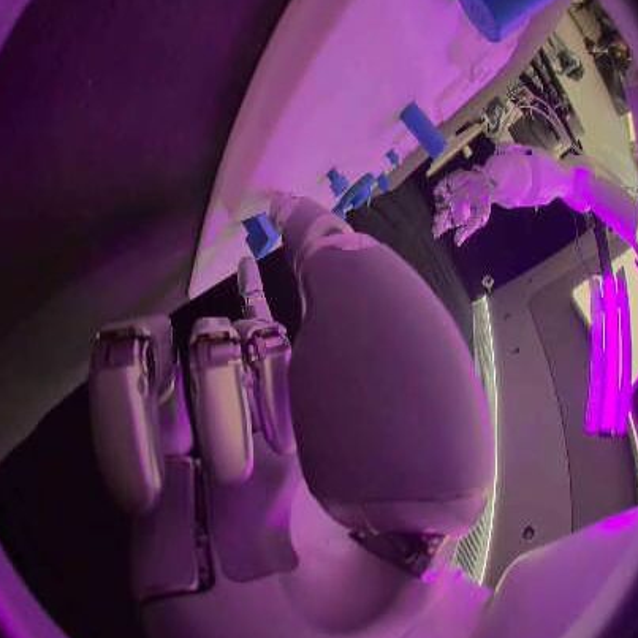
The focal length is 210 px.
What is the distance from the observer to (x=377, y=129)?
12.3cm

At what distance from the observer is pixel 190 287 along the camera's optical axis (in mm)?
170

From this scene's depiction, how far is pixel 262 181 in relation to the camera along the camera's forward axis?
0.09 meters

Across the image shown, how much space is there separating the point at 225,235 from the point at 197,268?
1.35 inches

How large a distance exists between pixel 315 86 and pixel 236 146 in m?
0.04

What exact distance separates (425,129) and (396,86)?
0.153 ft

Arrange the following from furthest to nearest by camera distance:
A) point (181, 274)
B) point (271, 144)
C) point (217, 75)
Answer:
point (181, 274) → point (271, 144) → point (217, 75)

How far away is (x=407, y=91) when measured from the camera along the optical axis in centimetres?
9.8

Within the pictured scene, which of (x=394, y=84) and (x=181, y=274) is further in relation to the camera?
(x=181, y=274)

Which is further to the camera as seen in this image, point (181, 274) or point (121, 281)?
point (181, 274)

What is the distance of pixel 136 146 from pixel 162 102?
0.052 ft

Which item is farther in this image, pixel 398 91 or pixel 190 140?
pixel 398 91

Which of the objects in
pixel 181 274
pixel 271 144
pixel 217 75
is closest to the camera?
pixel 217 75

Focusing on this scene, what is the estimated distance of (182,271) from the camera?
14.0 cm

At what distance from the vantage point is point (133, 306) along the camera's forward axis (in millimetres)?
118

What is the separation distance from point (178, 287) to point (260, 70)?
0.483 feet

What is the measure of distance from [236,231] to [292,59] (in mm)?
111

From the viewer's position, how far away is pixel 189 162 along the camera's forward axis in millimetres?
73

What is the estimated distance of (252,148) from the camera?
0.243 ft

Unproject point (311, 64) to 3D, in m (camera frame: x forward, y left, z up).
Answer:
(0.048, 0.002, 0.064)

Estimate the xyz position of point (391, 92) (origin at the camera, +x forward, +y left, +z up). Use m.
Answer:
(0.089, -0.042, 0.101)

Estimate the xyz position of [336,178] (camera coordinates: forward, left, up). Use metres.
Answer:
(0.132, -0.012, 0.076)

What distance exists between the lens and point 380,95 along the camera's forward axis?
8.7cm
